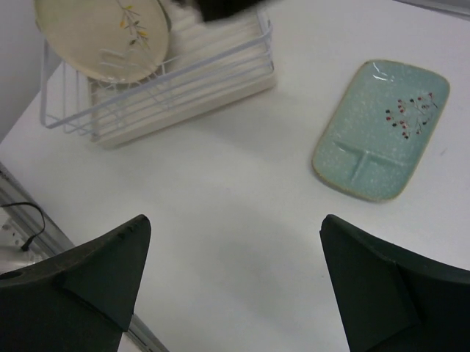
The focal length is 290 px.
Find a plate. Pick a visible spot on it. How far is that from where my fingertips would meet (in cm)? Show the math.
Where the fingertips would meet: pixel (234, 223), depth ≈ 14.9 cm
Plate: pixel (372, 143), depth ≈ 42.5 cm
Forward = object depth - fingertip depth = 42.5 - 14.9 = 27.6 cm
Right of the fingertips ≈ 20.0 cm
Down from the fingertips ≈ -7.4 cm
Distance = √(forward² + right² + down²) = √(27.6² + 20.0² + (-7.4)²) = 34.9 cm
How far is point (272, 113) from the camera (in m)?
0.500
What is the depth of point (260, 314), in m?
0.418
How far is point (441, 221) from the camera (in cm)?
38.2
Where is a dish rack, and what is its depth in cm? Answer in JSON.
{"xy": [237, 48], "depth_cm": 39.4}
